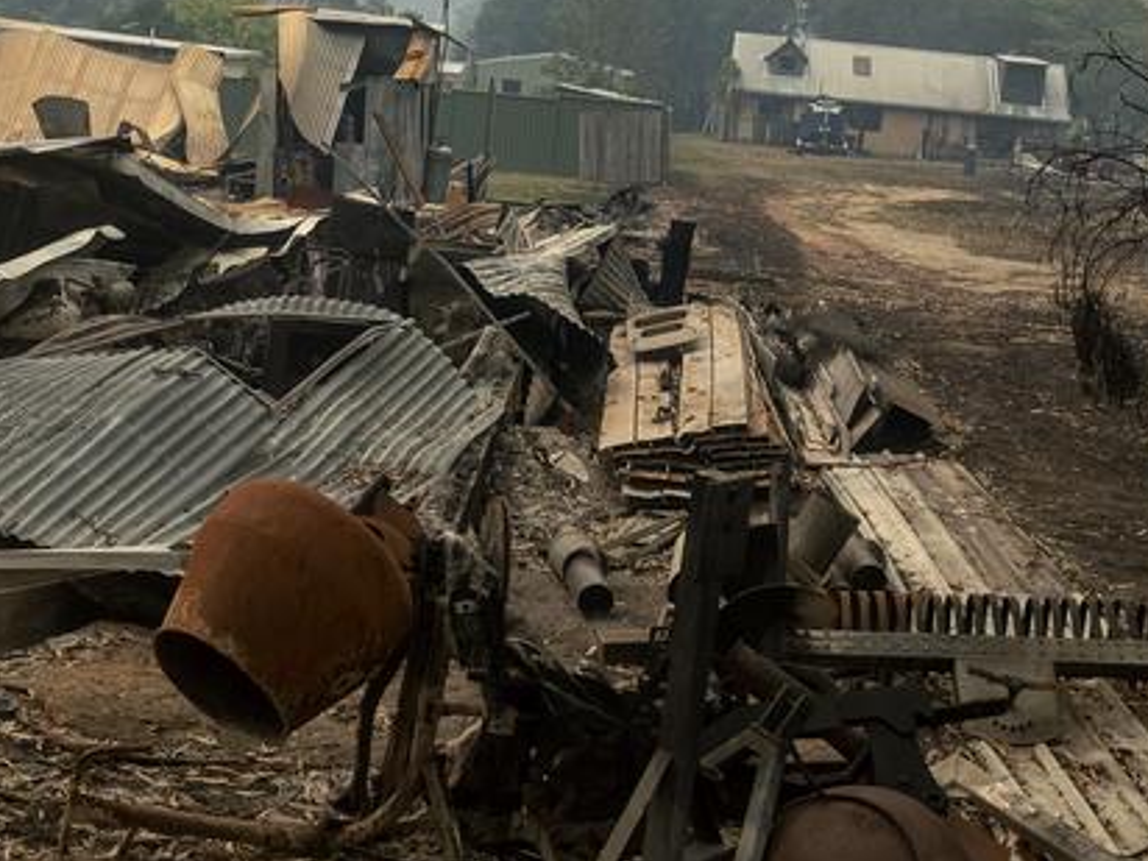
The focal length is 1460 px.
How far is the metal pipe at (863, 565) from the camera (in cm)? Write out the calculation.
Edge pixels: (829, 577), (889, 577)
Actual span ≈ 33.3 cm
Apparent span = 889 - 829 = 60 px
Depth = focal length · actual span / apparent span = 1460 · 33.3 / 60 = 810.3 cm
